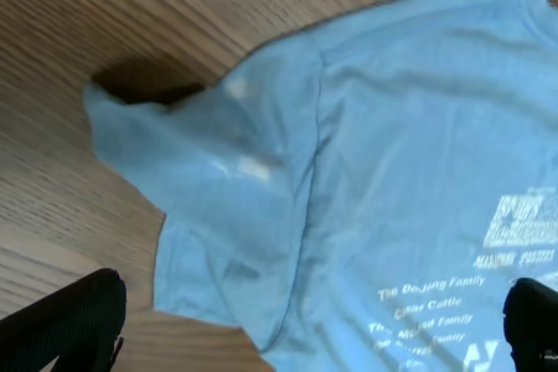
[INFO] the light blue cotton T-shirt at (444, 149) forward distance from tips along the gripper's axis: 20cm
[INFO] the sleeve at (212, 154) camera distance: 24cm
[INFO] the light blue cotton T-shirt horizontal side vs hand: right
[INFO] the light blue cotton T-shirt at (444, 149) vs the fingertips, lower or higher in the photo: higher
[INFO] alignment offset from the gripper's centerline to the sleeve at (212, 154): left 6cm / down 3cm
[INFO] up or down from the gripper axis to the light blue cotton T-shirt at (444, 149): down
